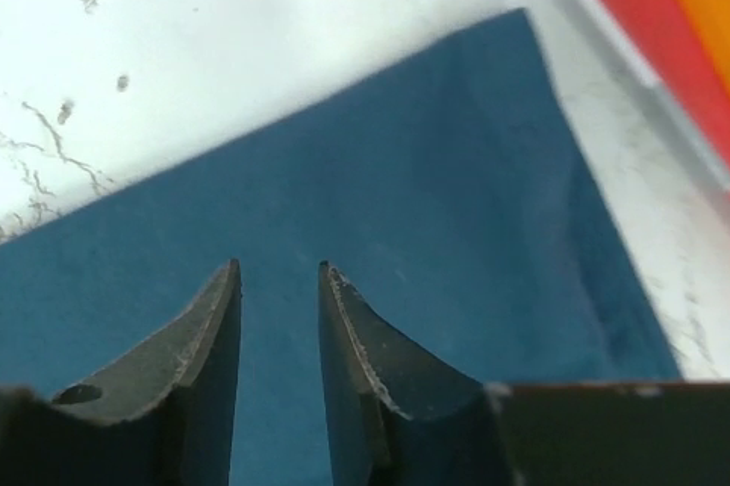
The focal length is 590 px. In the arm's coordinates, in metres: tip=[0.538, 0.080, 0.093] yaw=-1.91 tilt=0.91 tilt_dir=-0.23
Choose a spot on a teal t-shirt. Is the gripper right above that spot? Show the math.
Teal t-shirt: at (411, 196)
Going straight down, the gripper lands at: (308, 259)
Offset right in the image: about 0.038 m
Offset up in the image: about 0.023 m
Image right, in the arm's axes = (cos(yaw), sin(yaw)) = (cos(-1.91), sin(-1.91)) = (-0.333, -0.943)
Image up, in the arm's axes = (-sin(yaw), cos(yaw)) = (0.943, -0.333)
Move = offset right * image right + offset up * image up = 0.038 * (-0.333, -0.943) + 0.023 * (0.943, -0.333) = (0.009, -0.043) m
New position = tip + move = (0.538, 0.080) + (0.009, -0.043) = (0.547, 0.037) m
Distance to move = sqrt(0.009^2 + (-0.043)^2) = 0.044 m
Lined up (within 0.02 m)? 0.044 >= 0.02, so no
